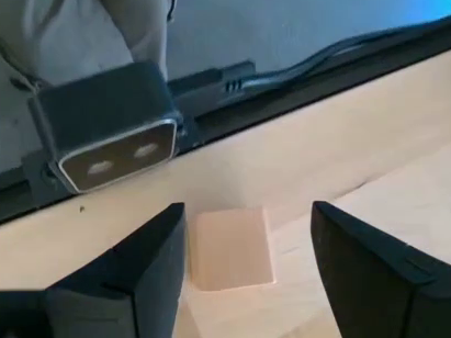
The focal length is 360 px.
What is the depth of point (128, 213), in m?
0.16
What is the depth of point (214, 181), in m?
0.17
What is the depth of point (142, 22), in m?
0.57
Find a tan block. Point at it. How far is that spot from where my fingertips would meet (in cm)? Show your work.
Where the fingertips would meet: at (253, 215), depth ≈ 10.9 cm
Tan block: at (234, 248), depth ≈ 13.9 cm
Ahead = object depth − fingertip depth = 13.9 − 10.9 = 3.0 cm
Right of the fingertips ≈ -0.5 cm
Down from the fingertips ≈ 1.8 cm
Straight-line distance = √(ahead² + right² + down²) = √(3.0² + (-0.5)² + 1.8²) = 3.5 cm
